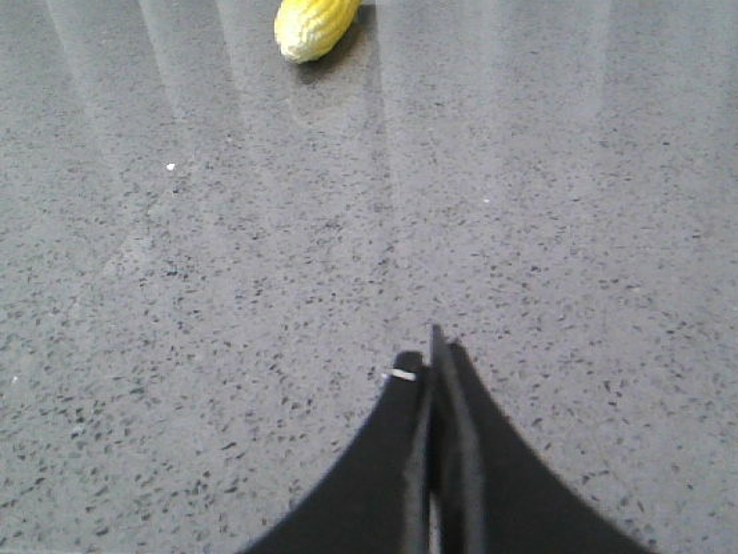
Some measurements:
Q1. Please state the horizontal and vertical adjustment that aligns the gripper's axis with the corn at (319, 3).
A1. left by 7.4 centimetres, up by 5.2 centimetres

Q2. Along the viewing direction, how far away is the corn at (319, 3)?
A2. about 43.8 centimetres

